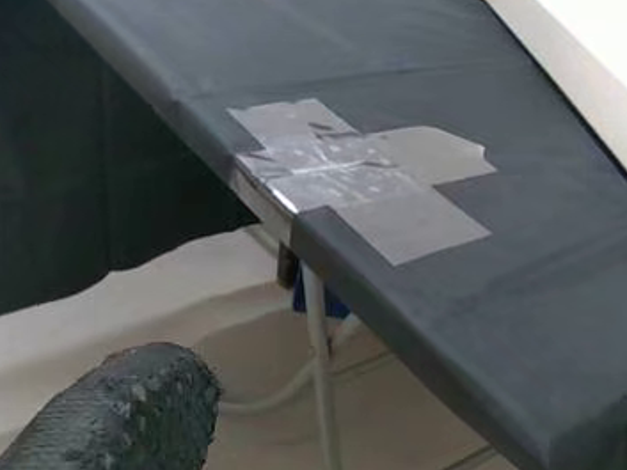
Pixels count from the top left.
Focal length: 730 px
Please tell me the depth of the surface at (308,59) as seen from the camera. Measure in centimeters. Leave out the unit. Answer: 44.8
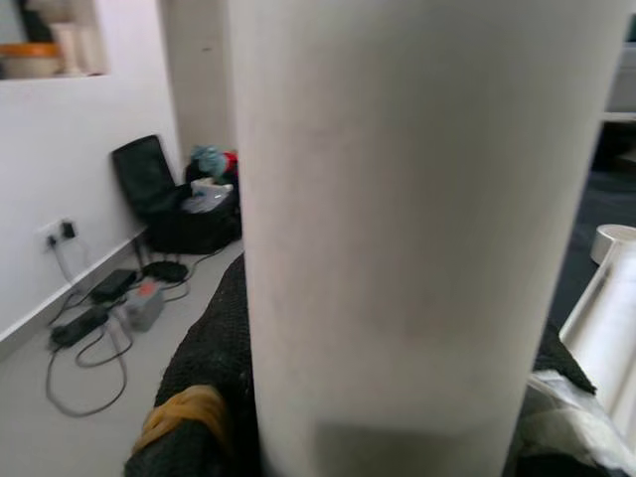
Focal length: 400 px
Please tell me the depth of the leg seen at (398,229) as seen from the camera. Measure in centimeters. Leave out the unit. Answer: 4.7
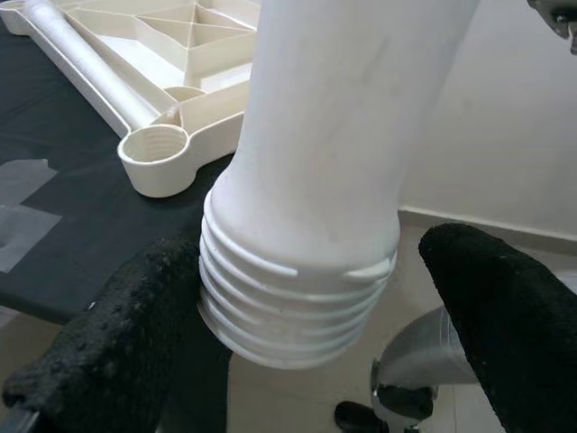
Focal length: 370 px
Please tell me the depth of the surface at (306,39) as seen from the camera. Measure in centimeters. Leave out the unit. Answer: 6.0
